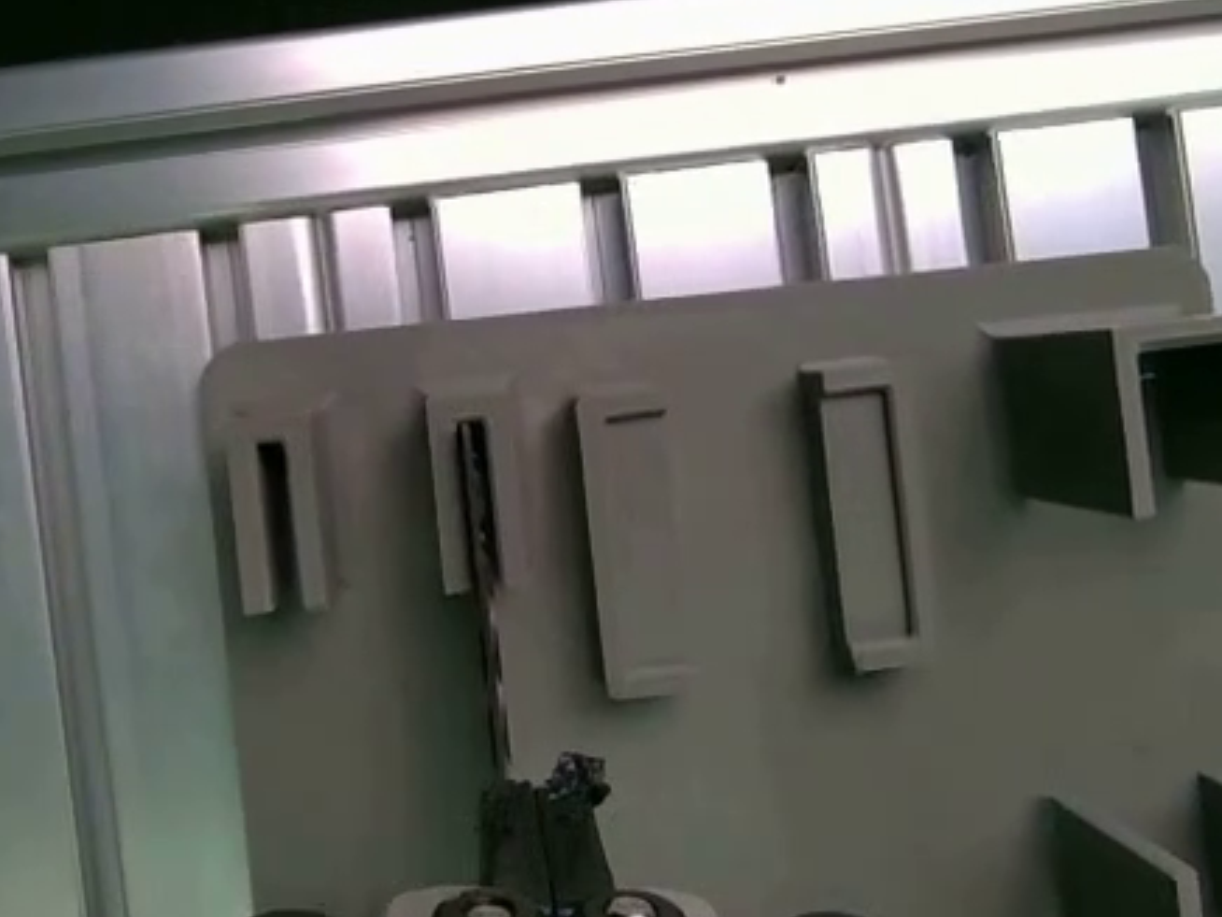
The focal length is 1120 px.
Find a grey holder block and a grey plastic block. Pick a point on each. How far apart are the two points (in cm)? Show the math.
Grey holder block: pixel (1122, 405), depth ≈ 18.7 cm
Grey plastic block: pixel (867, 480), depth ≈ 21.4 cm
Gap in the image plane ≈ 3.7 cm
Depth gap = 21.4 - 18.7 = 2.7 cm
Straight-line distance = √(gap in the image plane² + depth gap²) = √(3.7² + 2.7²) = 4.6 cm
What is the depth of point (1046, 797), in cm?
22.3
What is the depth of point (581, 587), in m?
0.22
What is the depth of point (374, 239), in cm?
22.8
